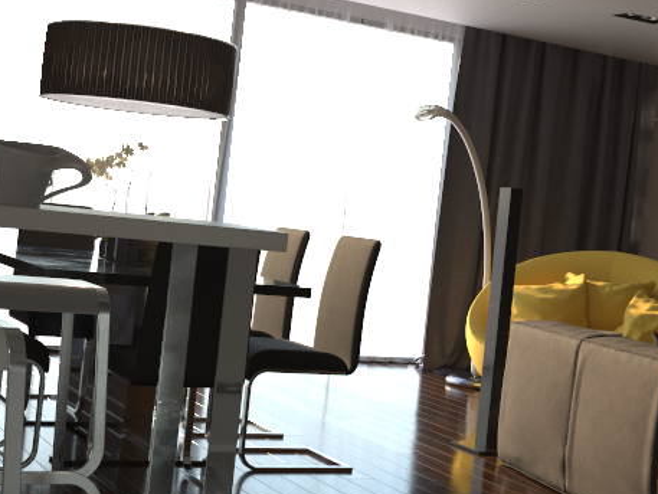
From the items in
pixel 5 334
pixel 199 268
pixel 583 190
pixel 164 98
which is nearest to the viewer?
pixel 5 334

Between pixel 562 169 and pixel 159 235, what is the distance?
24.9 feet

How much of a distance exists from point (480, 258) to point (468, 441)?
3.31 meters

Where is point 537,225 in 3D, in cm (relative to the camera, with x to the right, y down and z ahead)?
(159, -17, 961)

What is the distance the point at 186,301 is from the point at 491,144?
6439 mm

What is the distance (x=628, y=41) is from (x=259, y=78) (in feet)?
8.64

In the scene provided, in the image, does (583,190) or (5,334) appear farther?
(583,190)

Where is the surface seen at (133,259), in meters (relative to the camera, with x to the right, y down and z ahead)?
(-0.77, 0.05, 5.03)

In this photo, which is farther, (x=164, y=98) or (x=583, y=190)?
(x=583, y=190)

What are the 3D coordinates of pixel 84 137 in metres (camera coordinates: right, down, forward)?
(-1.55, -0.70, 8.03)

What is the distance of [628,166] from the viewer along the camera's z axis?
397 inches

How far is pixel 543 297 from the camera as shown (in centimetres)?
781

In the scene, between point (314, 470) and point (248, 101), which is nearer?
point (314, 470)

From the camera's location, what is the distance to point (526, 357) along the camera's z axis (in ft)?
18.3

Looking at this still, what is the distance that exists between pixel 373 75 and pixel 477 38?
82cm

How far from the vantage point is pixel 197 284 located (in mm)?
4393

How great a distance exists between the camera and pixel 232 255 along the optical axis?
2.61m

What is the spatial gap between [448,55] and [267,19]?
5.16 feet

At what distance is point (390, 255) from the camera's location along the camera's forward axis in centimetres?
942

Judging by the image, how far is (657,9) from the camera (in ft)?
25.0

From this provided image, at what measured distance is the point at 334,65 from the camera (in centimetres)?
897

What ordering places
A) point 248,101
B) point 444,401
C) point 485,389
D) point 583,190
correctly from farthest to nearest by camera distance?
point 583,190 > point 248,101 > point 444,401 > point 485,389

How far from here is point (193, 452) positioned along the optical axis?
536 centimetres
